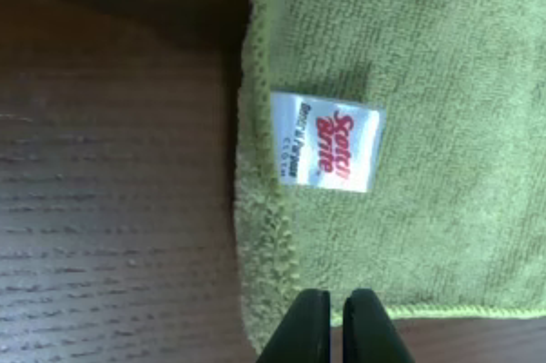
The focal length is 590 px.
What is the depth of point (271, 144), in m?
0.132
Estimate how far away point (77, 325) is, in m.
0.131
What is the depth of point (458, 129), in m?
0.164
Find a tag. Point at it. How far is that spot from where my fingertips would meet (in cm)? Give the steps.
Where the fingertips would meet: pixel (327, 318), depth ~ 9.5 cm
Tag: pixel (325, 129), depth ~ 14.1 cm
Ahead = object depth - fingertip depth = 14.1 - 9.5 = 4.6 cm
Right of the fingertips ~ -0.1 cm
Down from the fingertips ~ -2.9 cm
Total distance = sqrt(ahead**2 + right**2 + down**2) = sqrt(4.6**2 + (-0.1)**2 + (-2.9)**2) = 5.4 cm
